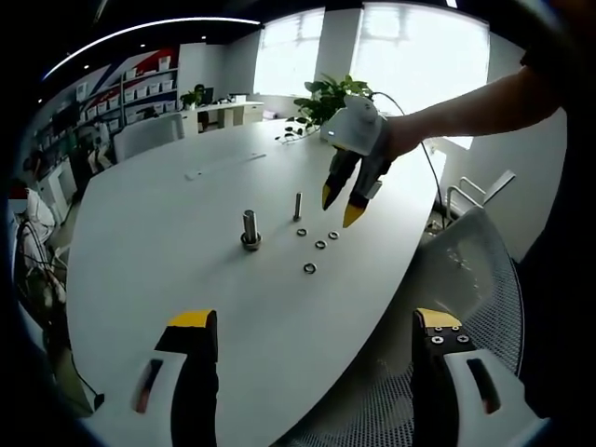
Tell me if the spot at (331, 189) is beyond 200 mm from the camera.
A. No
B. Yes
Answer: B
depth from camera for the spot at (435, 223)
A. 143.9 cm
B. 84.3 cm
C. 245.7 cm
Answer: A
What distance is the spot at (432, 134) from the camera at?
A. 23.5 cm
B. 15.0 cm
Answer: A
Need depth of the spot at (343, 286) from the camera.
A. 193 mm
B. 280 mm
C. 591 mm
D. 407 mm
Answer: B
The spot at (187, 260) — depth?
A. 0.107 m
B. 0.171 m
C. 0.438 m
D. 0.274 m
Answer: D
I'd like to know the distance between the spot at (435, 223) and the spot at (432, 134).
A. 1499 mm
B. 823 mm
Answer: A
